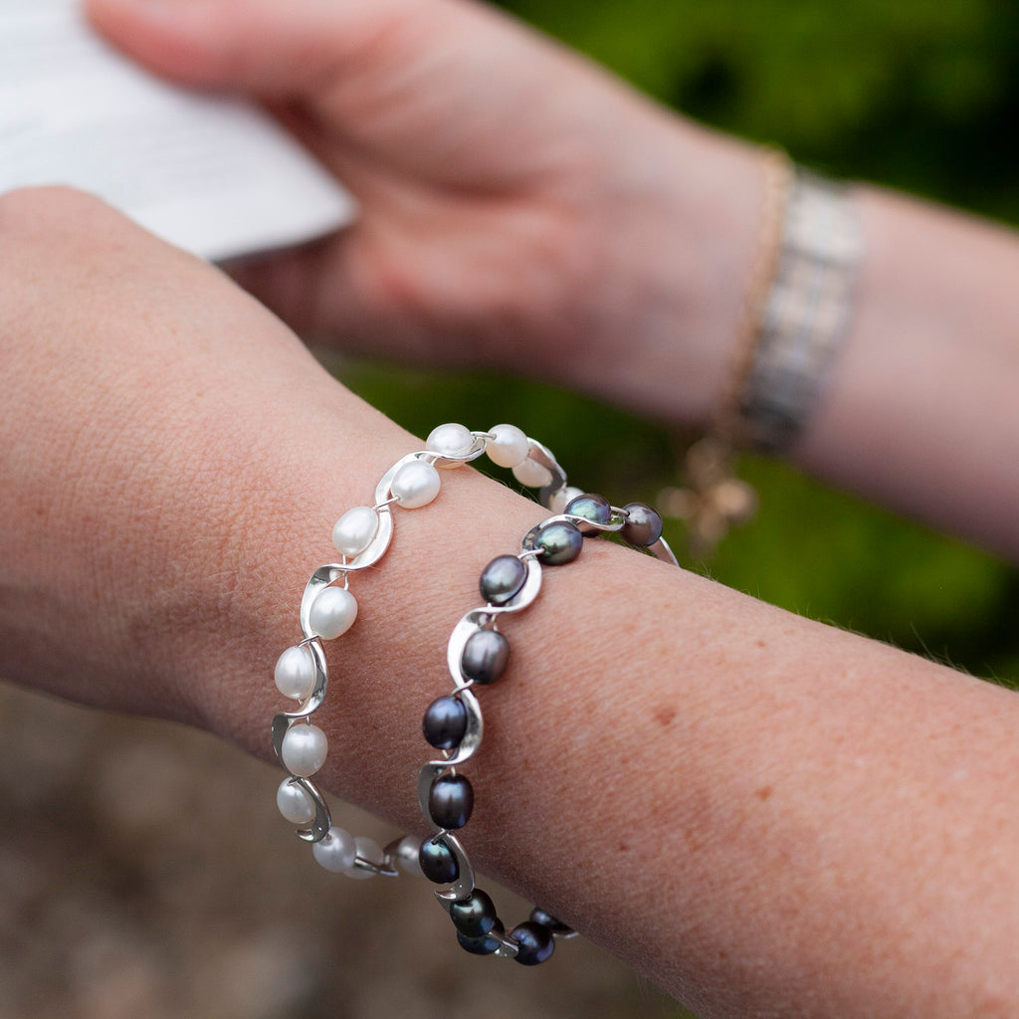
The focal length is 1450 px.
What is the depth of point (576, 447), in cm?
47.2
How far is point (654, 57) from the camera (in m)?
0.406
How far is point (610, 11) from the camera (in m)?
0.418
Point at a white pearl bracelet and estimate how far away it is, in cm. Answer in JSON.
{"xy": [342, 613], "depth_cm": 19.2}
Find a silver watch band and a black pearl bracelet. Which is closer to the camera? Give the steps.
Silver watch band: at (802, 312), depth: about 33.8 cm
Black pearl bracelet: at (467, 719), depth: about 18.6 cm
Comparison: 18.6 < 33.8
Closer to the camera: black pearl bracelet
